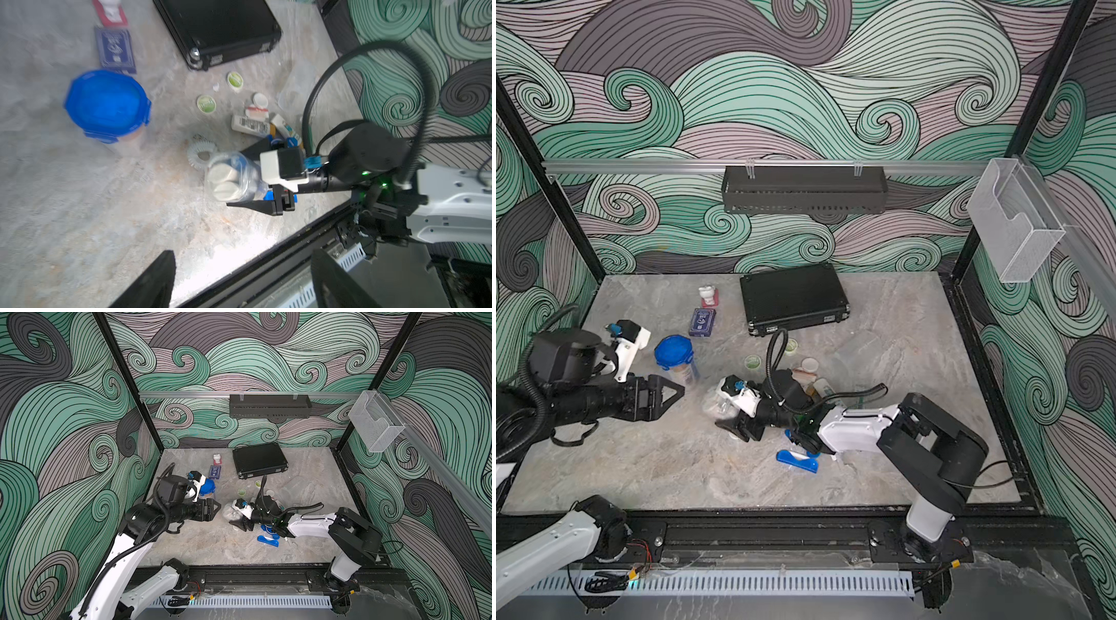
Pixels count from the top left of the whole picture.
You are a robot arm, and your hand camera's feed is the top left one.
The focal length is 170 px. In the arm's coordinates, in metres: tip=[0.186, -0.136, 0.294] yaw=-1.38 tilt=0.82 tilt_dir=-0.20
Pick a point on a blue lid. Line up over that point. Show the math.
Blue lid: at (106, 103)
Spot straight below the gripper: (188, 221)
Error right in the picture ≈ -0.126 m
Error up in the picture ≈ 0.144 m
Picture right, in the arm's axes = (cos(yaw), sin(yaw)) = (cos(-1.38), sin(-1.38)) = (0.190, -0.982)
Picture up, in the arm's axes = (-sin(yaw), cos(yaw)) = (0.982, 0.190)
Move = error right · picture right + error up · picture up = -0.126 · (0.190, -0.982) + 0.144 · (0.982, 0.190) = (0.117, 0.151) m
Goal = tip + move = (0.186, -0.136) + (0.117, 0.151) = (0.303, 0.015) m
Distance to move = √(0.117² + 0.151²) = 0.191 m
Lined up before the move (within 0.02 m)? 0.191 ≥ 0.02, so no
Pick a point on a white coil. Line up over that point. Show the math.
White coil: at (200, 154)
Spot straight below the gripper: (188, 221)
Error right in the picture ≈ 0.016 m
Error up in the picture ≈ 0.133 m
Picture right, in the arm's axes = (cos(yaw), sin(yaw)) = (cos(-1.38), sin(-1.38)) = (0.190, -0.982)
Picture up, in the arm's axes = (-sin(yaw), cos(yaw)) = (0.982, 0.190)
Move = error right · picture right + error up · picture up = 0.016 · (0.190, -0.982) + 0.133 · (0.982, 0.190) = (0.134, 0.010) m
Goal = tip + move = (0.186, -0.136) + (0.134, 0.010) = (0.320, -0.126) m
Distance to move = √(0.134² + 0.010²) = 0.134 m
Lined up before the move (within 0.02 m)? 0.134 ≥ 0.02, so no
